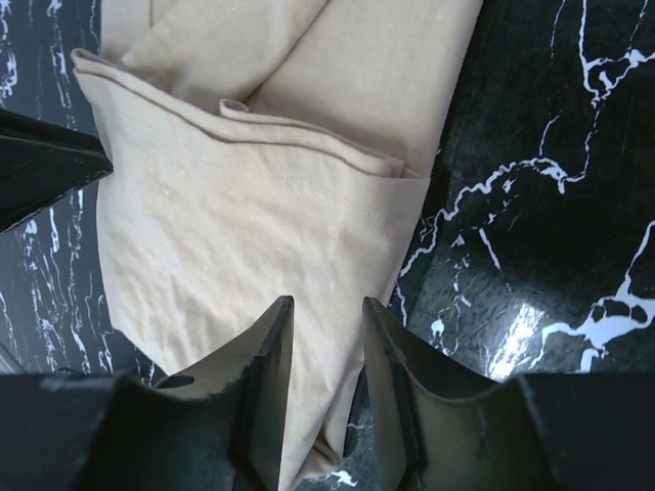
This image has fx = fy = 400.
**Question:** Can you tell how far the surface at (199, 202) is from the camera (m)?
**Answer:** 0.216 metres

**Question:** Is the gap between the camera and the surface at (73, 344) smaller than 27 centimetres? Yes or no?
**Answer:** no

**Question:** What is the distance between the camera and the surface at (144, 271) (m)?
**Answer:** 0.288 metres

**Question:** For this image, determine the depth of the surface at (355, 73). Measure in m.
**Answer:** 0.164 metres

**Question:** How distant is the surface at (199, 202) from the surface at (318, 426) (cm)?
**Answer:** 13.3 centimetres

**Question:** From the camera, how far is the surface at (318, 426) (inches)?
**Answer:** 8.0 inches

